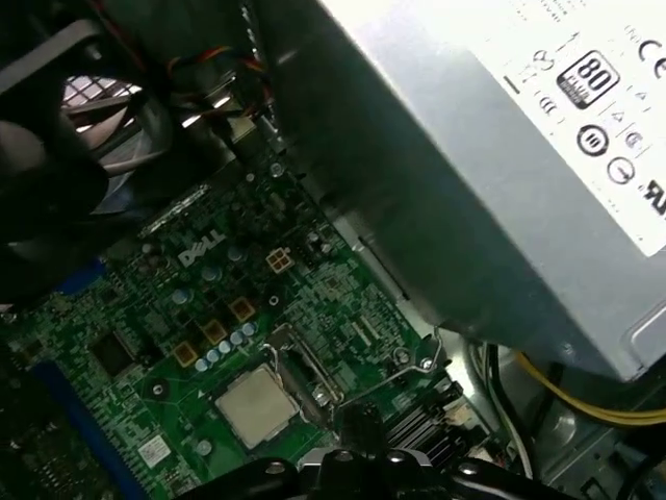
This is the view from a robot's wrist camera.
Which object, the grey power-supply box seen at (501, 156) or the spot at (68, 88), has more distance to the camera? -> The spot at (68, 88) is deeper.
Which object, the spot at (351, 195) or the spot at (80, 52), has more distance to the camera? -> The spot at (351, 195) is deeper.
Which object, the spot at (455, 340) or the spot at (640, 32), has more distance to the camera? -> The spot at (455, 340) is deeper.
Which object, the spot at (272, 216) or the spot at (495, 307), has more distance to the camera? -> The spot at (272, 216) is deeper.
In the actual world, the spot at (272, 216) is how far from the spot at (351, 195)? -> It's about 2.3 inches.
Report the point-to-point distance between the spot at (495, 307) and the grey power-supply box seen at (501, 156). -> 1.9 inches or so.
